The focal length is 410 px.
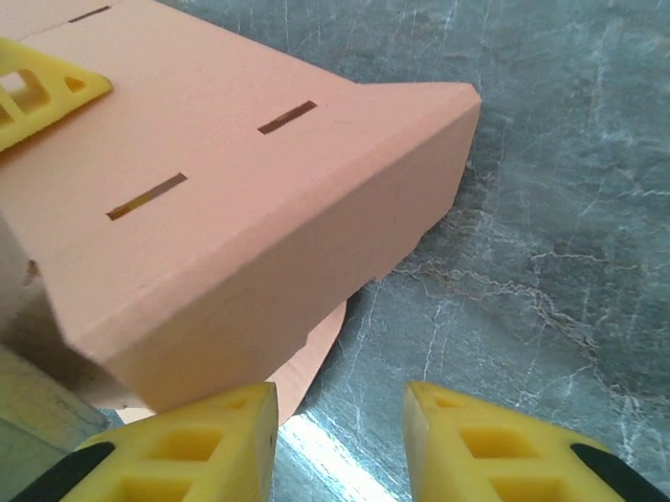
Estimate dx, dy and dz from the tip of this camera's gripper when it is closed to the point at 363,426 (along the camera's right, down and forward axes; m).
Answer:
(0.008, 0.026, 0.045)

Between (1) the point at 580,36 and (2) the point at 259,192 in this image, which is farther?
(1) the point at 580,36

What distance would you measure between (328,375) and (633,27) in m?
0.138

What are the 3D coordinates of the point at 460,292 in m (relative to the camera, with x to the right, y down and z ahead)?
(0.037, 0.014, 0.126)

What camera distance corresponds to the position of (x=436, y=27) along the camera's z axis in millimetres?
133

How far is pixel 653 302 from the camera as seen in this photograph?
102mm

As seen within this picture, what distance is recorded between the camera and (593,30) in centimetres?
11.2

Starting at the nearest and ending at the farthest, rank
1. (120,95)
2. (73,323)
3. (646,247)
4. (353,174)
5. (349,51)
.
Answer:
(73,323) < (353,174) < (646,247) < (120,95) < (349,51)

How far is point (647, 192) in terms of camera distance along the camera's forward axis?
104 millimetres

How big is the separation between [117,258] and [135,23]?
140 mm

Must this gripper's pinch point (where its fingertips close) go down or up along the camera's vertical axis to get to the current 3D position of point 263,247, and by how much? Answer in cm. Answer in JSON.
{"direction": "up", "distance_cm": 3.5}

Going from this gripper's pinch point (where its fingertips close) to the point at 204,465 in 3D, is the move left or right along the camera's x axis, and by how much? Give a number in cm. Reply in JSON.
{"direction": "left", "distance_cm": 2.0}

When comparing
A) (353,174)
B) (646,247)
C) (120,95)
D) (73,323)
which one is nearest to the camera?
(73,323)

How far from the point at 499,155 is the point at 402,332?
0.206ft

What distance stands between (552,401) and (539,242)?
0.044 meters

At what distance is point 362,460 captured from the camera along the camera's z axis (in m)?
0.138

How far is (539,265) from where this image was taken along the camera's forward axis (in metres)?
0.116

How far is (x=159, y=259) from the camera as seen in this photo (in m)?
0.069

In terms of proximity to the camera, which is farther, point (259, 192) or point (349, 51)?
point (349, 51)

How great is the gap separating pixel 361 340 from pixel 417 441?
6.3cm

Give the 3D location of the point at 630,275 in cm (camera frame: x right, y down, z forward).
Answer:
(7.6, 0.7, 10.5)

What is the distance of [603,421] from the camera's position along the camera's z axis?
106 millimetres

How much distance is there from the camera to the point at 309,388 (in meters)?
0.150

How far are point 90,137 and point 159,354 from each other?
0.239 ft

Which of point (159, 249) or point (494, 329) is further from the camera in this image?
point (494, 329)

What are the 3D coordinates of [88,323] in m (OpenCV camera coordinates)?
(-0.038, 0.011, 0.061)

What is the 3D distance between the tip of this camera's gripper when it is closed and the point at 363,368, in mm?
48
